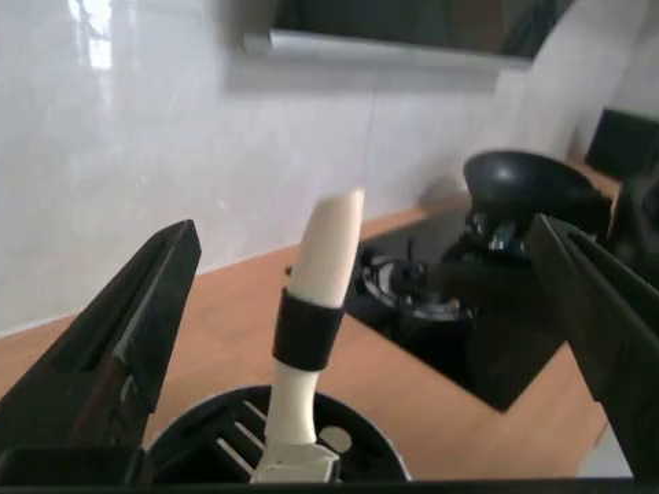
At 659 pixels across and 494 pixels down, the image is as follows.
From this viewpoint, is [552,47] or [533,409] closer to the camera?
[533,409]

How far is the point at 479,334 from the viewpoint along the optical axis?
0.607m

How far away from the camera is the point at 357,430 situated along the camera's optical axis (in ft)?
0.815

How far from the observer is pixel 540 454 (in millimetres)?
489

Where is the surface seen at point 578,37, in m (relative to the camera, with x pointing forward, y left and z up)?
(1.158, -0.657, 0.554)

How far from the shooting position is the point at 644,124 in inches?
51.53

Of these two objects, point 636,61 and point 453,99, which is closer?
point 453,99

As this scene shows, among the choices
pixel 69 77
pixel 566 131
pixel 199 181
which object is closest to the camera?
pixel 69 77

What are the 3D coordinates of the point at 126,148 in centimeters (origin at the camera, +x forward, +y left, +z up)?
(57.0, 26.1, 12.7)

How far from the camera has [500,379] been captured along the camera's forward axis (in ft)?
1.848

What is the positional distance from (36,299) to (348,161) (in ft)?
1.758

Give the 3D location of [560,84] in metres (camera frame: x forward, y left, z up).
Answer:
(1.216, -0.639, 0.451)

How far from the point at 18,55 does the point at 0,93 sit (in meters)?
0.044

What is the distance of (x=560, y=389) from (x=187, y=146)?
0.606m

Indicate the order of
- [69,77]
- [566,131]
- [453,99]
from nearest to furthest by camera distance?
[69,77] < [453,99] < [566,131]

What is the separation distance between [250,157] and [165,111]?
14.5 centimetres

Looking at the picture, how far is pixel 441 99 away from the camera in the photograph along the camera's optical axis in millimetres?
914

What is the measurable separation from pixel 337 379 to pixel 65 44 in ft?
1.572

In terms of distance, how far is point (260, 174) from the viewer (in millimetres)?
709

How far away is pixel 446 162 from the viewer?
1.035 metres

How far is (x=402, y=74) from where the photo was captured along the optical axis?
0.808m

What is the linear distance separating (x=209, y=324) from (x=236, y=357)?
0.255 ft

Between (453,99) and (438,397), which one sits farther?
(453,99)
